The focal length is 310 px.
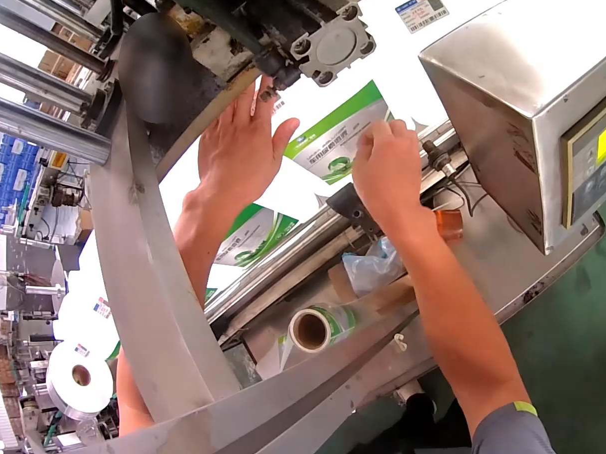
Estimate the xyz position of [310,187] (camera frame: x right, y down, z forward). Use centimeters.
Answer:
(1.4, -8.5, 65.4)

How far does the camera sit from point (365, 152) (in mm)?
367

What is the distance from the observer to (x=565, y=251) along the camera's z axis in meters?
0.518

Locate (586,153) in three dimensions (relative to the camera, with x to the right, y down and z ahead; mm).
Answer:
(182, -52, 133)

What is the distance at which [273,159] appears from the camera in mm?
353

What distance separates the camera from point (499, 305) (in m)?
0.628

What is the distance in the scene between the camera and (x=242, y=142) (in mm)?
341

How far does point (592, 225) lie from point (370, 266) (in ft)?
1.860

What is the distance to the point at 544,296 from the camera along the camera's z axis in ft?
3.112

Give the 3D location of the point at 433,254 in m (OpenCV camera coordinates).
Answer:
(0.142, 0.030, 0.314)

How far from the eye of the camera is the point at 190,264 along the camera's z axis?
0.995ft

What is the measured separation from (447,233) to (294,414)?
0.599m

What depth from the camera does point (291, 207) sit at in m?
0.558

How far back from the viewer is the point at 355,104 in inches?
14.68
